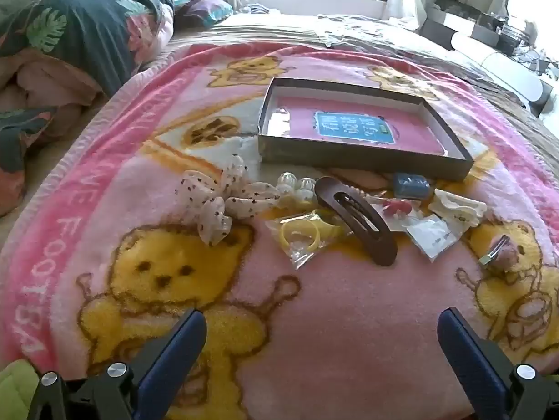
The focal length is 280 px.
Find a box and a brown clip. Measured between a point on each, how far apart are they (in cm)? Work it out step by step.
Box: pixel (311, 122), depth: about 42.1 cm
Brown clip: pixel (334, 196), depth: about 27.7 cm
Difference in the image plane: about 14.3 cm
Depth difference = 42.1 - 27.7 = 14.4 cm
Total distance = sqrt(difference in the image plane^2 + depth difference^2) = sqrt(14.3^2 + 14.4^2) = 20.3 cm
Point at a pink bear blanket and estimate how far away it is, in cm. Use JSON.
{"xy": [326, 354], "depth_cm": 20.6}
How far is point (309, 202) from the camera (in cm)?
28.4
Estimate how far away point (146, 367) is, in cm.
6.8
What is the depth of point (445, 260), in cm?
27.0
